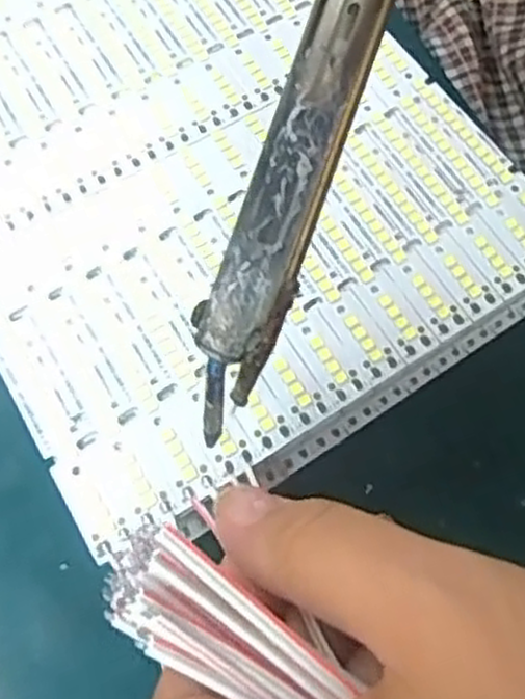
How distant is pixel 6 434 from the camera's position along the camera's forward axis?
0.234 m

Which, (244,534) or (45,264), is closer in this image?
(244,534)

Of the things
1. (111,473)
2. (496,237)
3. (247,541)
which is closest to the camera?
(247,541)

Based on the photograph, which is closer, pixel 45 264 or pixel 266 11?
pixel 45 264

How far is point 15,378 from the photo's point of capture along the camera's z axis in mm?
203

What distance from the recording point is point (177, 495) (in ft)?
0.646

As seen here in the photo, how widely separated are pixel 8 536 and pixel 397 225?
0.134 metres

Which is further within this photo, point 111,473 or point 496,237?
point 496,237

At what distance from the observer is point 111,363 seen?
0.207 meters

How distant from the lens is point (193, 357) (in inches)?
8.17

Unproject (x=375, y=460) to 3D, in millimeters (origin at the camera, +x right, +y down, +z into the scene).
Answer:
(32, 30, 234)

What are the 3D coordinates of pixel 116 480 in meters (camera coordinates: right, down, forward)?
(-0.034, 0.030, 0.197)

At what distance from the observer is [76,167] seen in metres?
0.222

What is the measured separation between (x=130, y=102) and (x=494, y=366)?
0.440ft

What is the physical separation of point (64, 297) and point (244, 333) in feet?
0.220

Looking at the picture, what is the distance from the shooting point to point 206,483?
19.8 cm

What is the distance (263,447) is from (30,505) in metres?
0.071

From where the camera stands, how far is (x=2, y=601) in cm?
21.9

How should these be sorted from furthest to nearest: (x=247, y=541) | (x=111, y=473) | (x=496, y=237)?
(x=496, y=237), (x=111, y=473), (x=247, y=541)

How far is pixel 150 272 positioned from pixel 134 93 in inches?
2.30

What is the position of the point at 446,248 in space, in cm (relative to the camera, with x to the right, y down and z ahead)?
(5.1, -2.8, 22.1)

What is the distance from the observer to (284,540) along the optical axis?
160 mm
